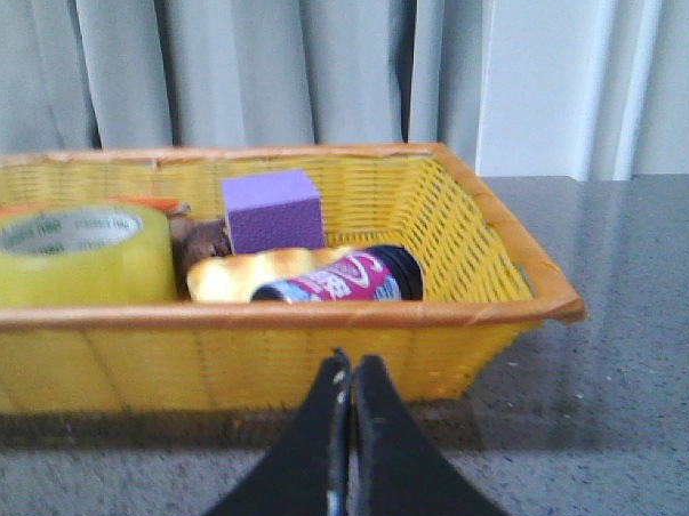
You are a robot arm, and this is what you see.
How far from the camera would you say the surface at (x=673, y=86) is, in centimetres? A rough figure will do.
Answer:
61 centimetres
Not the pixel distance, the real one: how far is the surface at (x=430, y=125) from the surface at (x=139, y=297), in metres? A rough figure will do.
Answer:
0.41 metres
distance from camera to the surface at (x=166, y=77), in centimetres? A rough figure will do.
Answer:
62 centimetres
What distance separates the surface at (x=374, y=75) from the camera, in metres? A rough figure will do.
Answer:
0.62 metres
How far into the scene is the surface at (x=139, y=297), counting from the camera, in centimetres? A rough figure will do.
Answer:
32 centimetres
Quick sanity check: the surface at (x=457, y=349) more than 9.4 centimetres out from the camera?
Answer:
Yes
